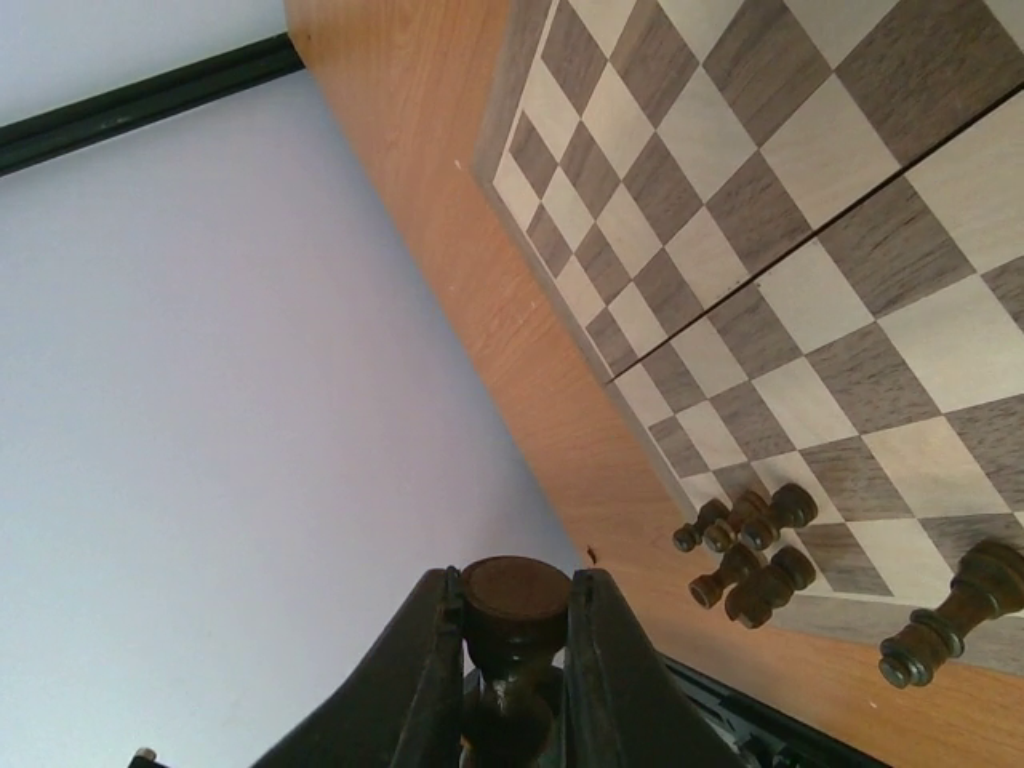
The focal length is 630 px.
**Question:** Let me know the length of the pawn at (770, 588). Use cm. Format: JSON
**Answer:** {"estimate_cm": 3.9}

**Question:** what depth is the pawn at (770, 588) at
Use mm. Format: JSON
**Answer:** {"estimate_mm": 243}

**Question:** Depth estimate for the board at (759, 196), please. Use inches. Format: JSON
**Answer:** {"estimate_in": 7.1}

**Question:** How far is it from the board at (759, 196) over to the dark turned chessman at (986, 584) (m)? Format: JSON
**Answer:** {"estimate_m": 0.121}

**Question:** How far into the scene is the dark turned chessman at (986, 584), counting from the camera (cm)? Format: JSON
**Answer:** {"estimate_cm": 16.3}

